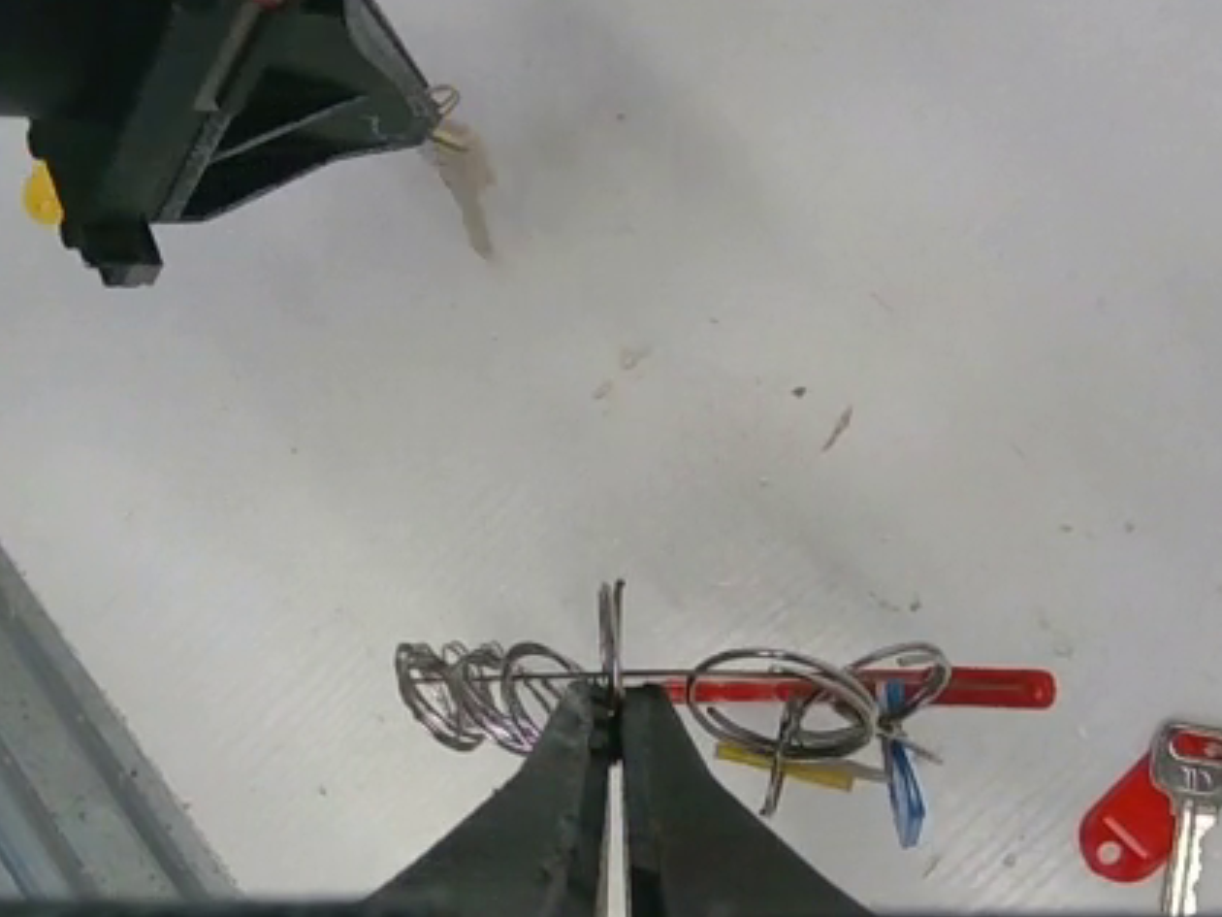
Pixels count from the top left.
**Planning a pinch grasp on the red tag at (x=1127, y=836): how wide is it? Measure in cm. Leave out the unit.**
2.8

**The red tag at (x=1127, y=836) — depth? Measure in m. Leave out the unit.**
0.304

